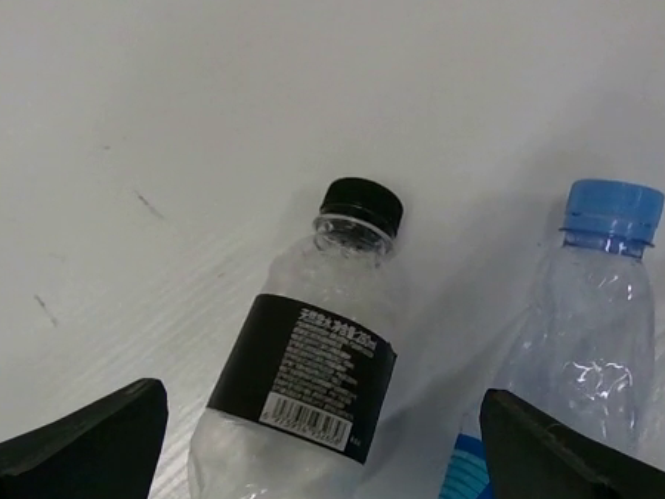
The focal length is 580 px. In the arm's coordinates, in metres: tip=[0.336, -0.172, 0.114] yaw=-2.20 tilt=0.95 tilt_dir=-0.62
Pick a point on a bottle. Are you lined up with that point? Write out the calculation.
Bottle: pixel (287, 425)
Spot straight below the gripper: (329, 394)
Offset right in the picture ≈ -0.013 m
Offset up in the picture ≈ -0.011 m
Picture right, in the arm's axes = (cos(yaw), sin(yaw)) = (cos(-2.20), sin(-2.20)) = (-0.589, -0.808)
Picture up, in the arm's axes = (-sin(yaw), cos(yaw)) = (0.808, -0.589)
Move = offset right × picture right + offset up × picture up = -0.013 × (-0.589, -0.808) + (-0.011) × (0.808, -0.589) = (-0.001, 0.017) m
New position = tip + move = (0.336, -0.172) + (-0.001, 0.017) = (0.335, -0.155) m
Length of the move = √((-0.001)² + 0.017²) = 0.017 m
Lined up (within 0.02 m)? 0.017 < 0.02, so yes
